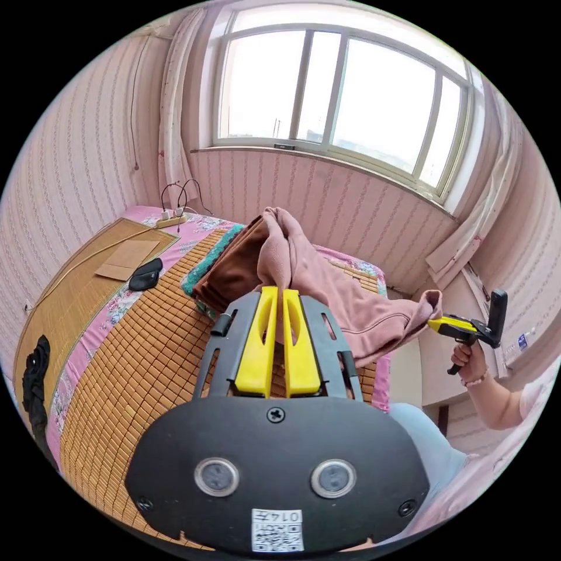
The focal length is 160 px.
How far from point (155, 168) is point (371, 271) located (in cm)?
199.4

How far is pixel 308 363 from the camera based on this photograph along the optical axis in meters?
0.07

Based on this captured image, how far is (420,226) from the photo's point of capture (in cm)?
93.1

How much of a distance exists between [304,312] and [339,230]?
130.1cm

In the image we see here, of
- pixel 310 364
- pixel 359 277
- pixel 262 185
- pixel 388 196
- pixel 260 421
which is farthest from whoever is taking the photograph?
pixel 262 185

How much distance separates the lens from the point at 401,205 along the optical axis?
0.91 m

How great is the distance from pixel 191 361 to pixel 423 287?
185.7 cm

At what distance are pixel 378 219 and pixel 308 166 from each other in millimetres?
647

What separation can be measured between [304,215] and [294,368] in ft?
4.39

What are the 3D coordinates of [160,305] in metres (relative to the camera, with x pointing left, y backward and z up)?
(0.440, -0.502, -0.065)

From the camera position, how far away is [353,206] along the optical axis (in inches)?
41.67

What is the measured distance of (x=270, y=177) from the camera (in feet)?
3.68

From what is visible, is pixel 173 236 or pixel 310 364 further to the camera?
pixel 173 236

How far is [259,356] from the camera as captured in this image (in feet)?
0.24

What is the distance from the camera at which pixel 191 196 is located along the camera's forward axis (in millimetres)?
1336

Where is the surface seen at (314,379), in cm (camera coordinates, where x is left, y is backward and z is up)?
(-1.4, -6.4, -4.0)

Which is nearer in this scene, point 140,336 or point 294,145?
point 140,336

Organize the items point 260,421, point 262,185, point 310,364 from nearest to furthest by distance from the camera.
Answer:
point 260,421, point 310,364, point 262,185

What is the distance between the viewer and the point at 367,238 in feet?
3.87

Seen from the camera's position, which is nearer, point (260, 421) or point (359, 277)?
point (260, 421)

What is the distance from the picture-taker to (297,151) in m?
0.96

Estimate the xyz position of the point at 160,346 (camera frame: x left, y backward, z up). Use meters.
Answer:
(0.376, -0.411, -0.185)
